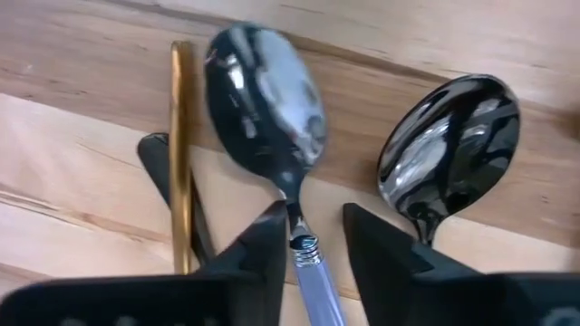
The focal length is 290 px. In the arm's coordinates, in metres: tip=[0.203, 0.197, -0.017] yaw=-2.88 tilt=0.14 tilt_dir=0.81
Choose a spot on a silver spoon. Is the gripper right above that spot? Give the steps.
Silver spoon: at (265, 103)
Spot straight below the gripper: (324, 212)
Offset right in the picture ≈ -0.017 m
Offset up in the picture ≈ 0.044 m
Picture right, in the arm's axes = (cos(yaw), sin(yaw)) = (cos(-2.88), sin(-2.88)) = (-0.966, -0.259)
Picture up, in the arm's axes = (-sin(yaw), cos(yaw)) = (0.259, -0.966)
Move = offset right · picture right + offset up · picture up = -0.017 · (-0.966, -0.259) + 0.044 · (0.259, -0.966) = (0.028, -0.038) m
Target = tip + move = (0.203, 0.197) + (0.028, -0.038) = (0.231, 0.159) m
Length of the move = √(0.028² + (-0.038)²) = 0.047 m
Lined up (within 0.02 m)? 0.047 ≥ 0.02, so no
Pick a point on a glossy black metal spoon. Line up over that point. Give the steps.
Glossy black metal spoon: at (451, 143)
Spot straight below the gripper: (324, 212)
Offset right in the picture ≈ 0.034 m
Offset up in the picture ≈ 0.033 m
Picture right, in the arm's axes = (cos(yaw), sin(yaw)) = (cos(-2.88), sin(-2.88)) = (-0.966, -0.259)
Picture up, in the arm's axes = (-sin(yaw), cos(yaw)) = (0.259, -0.966)
Move = offset right · picture right + offset up · picture up = 0.034 · (-0.966, -0.259) + 0.033 · (0.259, -0.966) = (-0.024, -0.041) m
Target = tip + move = (0.203, 0.197) + (-0.024, -0.041) = (0.179, 0.156) m
Length of the move = √((-0.024)² + (-0.041)²) = 0.048 m
Lined up already (within 0.02 m)? 0.048 ≥ 0.02, so no
